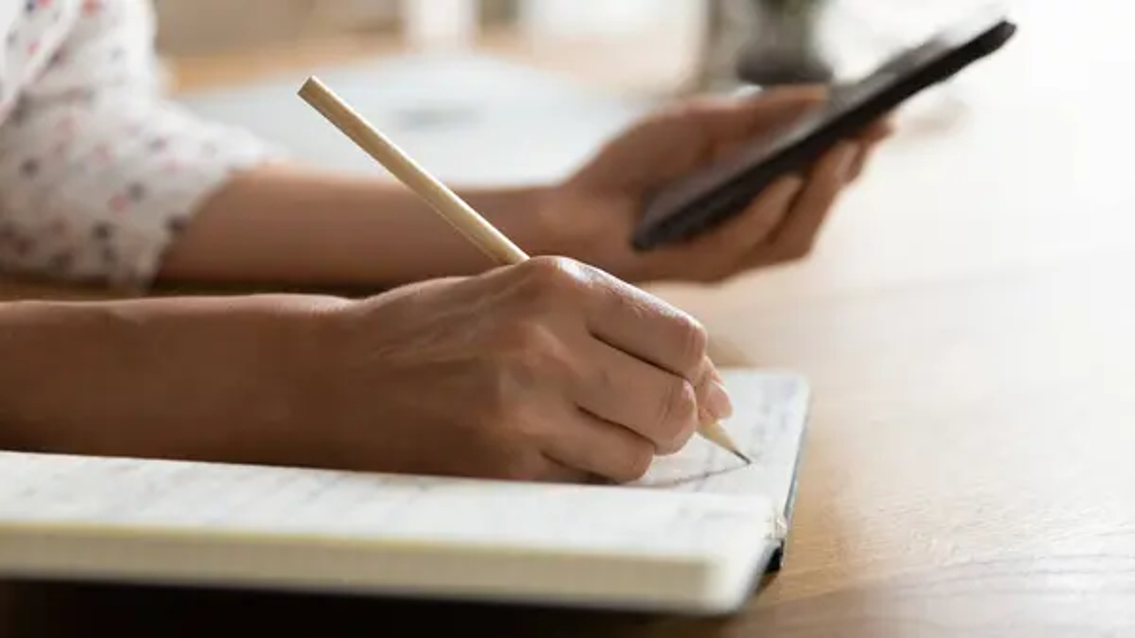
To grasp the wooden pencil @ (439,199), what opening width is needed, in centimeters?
about 0.6 cm

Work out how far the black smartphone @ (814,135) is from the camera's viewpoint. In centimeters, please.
about 85.2 cm

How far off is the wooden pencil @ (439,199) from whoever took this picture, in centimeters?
about 69.2 cm

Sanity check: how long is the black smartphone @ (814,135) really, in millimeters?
about 144 mm

